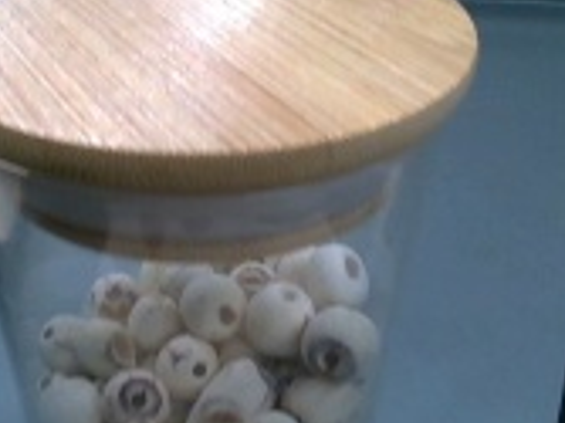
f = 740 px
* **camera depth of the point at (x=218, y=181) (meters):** 0.069
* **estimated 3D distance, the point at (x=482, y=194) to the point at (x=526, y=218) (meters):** 0.014
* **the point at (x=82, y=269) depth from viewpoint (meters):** 0.080
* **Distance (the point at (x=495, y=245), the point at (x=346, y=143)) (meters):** 0.138
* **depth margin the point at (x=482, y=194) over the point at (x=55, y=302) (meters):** 0.133
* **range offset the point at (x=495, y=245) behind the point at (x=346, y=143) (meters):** 0.128
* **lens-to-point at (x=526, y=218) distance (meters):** 0.211
